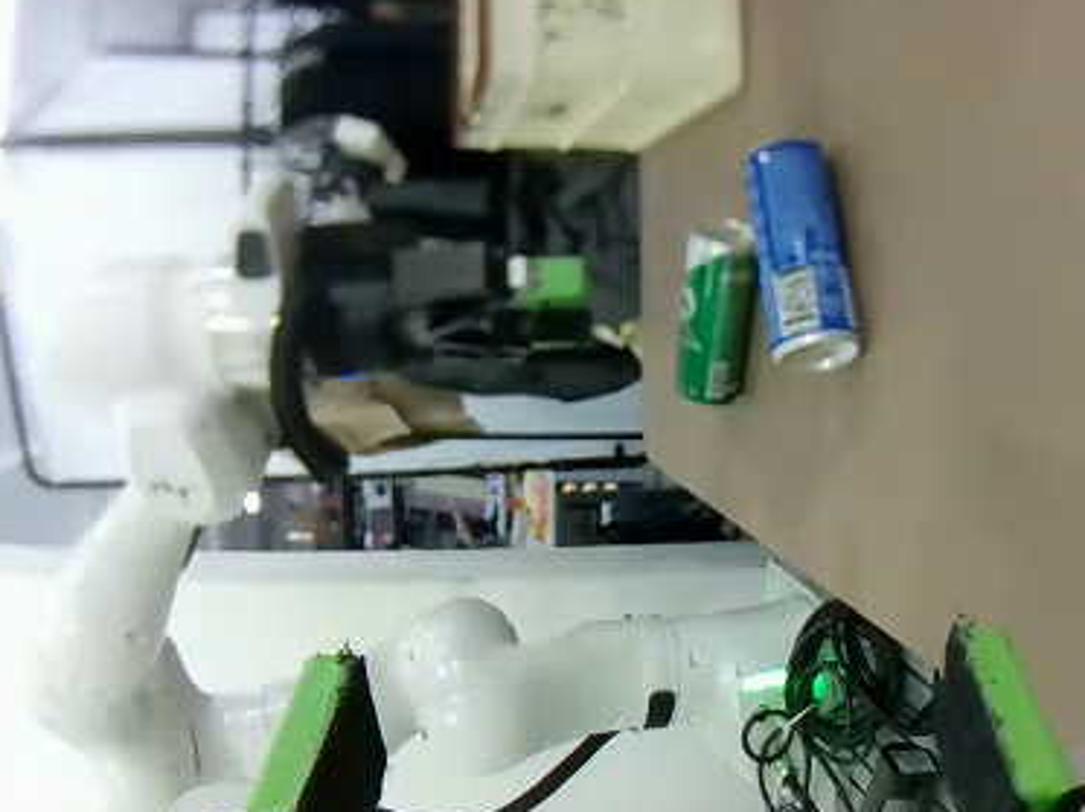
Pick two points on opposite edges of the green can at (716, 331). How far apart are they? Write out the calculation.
True span ≈ 14.0 cm
Endpoints: (713, 403), (721, 223)
Apparent span = √((721 - 713)² + (403 - 223)²) = 180 px
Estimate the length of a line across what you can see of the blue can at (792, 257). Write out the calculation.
True span ≈ 5.0 cm
Endpoints: (760, 263), (846, 248)
Apparent span = √((846 - 760)² + (263 - 248)²) = 87 px
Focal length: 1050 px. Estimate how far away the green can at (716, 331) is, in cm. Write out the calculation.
Depth = focal length × true span / apparent span = 1050 × 14.0 / 180 = 81.7 cm
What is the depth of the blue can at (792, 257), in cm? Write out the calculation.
Depth = focal length × true span / apparent span = 1050 × 5.0 / 87 = 60.3 cm
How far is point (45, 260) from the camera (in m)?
2.20
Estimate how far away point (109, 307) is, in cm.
57.9
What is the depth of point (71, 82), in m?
2.21
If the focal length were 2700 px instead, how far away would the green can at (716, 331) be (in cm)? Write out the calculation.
Depth = focal length × true span / apparent span = 2700 × 14.0 / 180 = 210.0 cm
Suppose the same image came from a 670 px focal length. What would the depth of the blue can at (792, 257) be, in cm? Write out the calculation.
Depth = focal length × true span / apparent span = 670 × 5.0 / 87 = 38.5 cm
